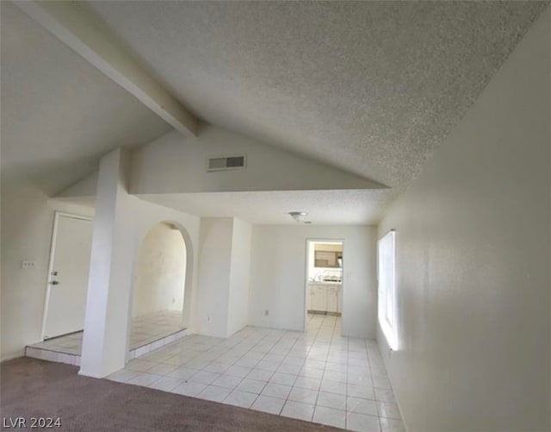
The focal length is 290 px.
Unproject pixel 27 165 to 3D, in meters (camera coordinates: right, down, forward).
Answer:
(-3.05, -0.62, 3.55)

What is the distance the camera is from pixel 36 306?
13.8 feet

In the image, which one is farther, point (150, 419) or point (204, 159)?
point (204, 159)

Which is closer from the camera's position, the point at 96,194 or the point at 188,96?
the point at 188,96

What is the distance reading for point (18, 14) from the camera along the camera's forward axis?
184cm

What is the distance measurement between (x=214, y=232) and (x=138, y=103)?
2956 millimetres

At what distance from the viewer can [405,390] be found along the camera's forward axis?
102 inches

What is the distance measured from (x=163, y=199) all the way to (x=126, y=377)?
2.23 m

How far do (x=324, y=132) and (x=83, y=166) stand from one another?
350 centimetres

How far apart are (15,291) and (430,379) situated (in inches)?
196

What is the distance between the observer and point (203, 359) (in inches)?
164

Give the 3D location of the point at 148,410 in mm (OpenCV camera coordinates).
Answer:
(-1214, 1861, 2766)

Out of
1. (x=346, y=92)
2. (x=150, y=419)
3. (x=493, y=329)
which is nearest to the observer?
(x=493, y=329)

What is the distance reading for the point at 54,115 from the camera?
2871 mm

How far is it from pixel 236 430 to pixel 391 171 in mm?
2607

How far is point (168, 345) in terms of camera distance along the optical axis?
15.5 feet

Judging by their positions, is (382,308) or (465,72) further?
(382,308)

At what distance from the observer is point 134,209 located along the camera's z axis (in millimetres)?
3908

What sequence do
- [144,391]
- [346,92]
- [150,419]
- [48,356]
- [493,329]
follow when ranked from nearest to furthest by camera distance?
1. [493,329]
2. [346,92]
3. [150,419]
4. [144,391]
5. [48,356]

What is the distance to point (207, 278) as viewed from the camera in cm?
548

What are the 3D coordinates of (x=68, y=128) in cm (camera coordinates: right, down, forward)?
(-223, -95, 312)

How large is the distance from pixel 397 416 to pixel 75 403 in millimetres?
3139

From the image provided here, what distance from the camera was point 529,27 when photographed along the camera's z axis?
0.86 metres
